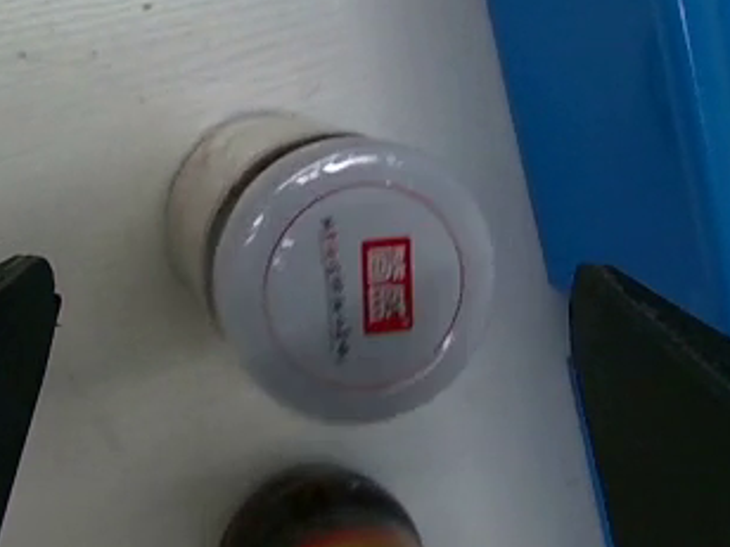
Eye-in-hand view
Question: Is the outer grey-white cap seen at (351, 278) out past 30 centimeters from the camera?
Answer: Nope.

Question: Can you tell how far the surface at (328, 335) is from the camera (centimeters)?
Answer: It's 19.8 centimeters away.

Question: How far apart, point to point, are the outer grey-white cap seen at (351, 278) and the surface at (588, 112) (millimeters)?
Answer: 95 millimeters

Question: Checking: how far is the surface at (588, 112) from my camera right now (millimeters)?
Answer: The camera is 252 millimeters from the surface at (588, 112).

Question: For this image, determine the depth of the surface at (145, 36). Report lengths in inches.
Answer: The surface at (145, 36) sits about 10.3 inches away.

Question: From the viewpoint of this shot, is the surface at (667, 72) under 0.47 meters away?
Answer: Yep.

